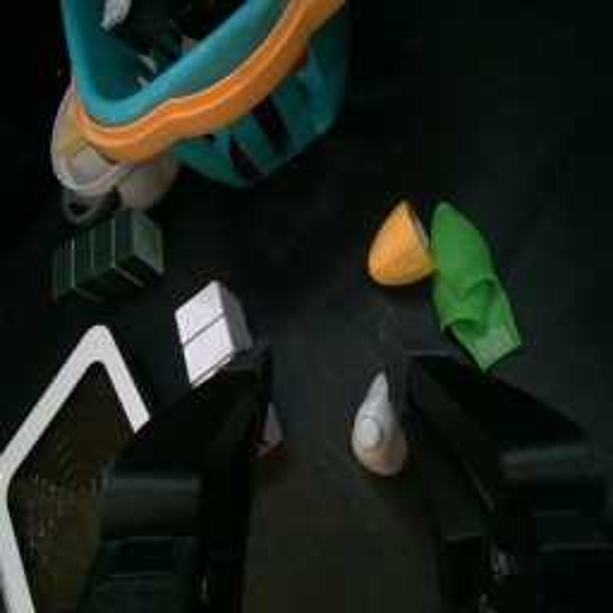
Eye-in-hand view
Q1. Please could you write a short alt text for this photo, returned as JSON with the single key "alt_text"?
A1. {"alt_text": "A black robot gripper above a dark surface with scattered toy-like objects and a teal and orange basket."}

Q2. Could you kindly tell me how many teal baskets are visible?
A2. There is one teal basket visible.

Q3. Give me the range from the camera to the black worktop at [477, 144]. Reply in plain English.
A3. The black worktop at [477, 144] appears at a camera distance of 26.2 cm.

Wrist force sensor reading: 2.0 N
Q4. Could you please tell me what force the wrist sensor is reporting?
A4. The wrist force sensor is reporting 2.0 N.

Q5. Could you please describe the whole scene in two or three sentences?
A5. A dark gripper reaches over a black surface, with a small whitish object between its two fingers. Around it are a yellow corn-like toy piece, a green leafy-looking piece, white and dark green blocky items, and a white-framed object. At the top is a teal basket with an orange rim or handle, next to a pale container holding some items.

